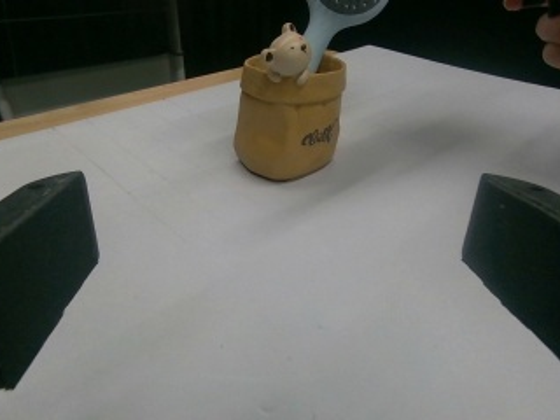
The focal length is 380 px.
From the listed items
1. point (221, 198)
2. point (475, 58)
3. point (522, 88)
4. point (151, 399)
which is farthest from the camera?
point (475, 58)

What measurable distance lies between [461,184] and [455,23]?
1.637 feet

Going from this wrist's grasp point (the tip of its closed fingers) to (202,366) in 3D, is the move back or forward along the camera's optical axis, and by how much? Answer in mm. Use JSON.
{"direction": "forward", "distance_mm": 55}

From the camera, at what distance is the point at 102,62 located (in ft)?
5.291

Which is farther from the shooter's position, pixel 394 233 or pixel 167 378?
pixel 394 233

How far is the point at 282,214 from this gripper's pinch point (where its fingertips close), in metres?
0.150

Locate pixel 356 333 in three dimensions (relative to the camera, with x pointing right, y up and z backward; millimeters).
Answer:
(36, -59, -182)

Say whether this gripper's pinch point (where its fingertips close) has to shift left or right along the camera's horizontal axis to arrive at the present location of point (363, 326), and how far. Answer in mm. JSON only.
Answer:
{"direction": "right", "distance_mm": 41}

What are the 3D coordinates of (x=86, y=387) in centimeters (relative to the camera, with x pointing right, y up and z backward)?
(-7.9, -7.3, -15.1)

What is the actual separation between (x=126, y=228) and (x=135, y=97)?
0.935 feet

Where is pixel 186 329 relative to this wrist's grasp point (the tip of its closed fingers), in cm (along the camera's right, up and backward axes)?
(-4.4, -6.1, -6.9)

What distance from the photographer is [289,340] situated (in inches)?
6.94

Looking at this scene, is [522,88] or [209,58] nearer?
[522,88]

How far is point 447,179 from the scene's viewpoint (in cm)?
30.6

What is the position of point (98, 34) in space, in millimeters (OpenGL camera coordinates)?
(-769, 746, -1566)

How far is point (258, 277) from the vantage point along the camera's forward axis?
0.684ft

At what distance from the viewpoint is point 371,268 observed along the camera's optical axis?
21.9 centimetres

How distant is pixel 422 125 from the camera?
1.292 ft

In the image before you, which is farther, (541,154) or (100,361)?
(541,154)

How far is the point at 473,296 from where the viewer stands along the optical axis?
206mm

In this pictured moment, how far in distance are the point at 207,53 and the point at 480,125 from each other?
1.849 metres

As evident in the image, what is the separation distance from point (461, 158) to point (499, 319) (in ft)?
0.592

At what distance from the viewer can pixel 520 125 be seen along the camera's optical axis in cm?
40.4

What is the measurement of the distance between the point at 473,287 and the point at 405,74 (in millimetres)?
405

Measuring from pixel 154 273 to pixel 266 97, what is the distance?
13.6 cm

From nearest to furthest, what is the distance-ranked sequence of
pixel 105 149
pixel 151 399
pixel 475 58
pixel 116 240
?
pixel 151 399, pixel 116 240, pixel 105 149, pixel 475 58

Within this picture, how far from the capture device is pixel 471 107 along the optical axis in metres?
0.439
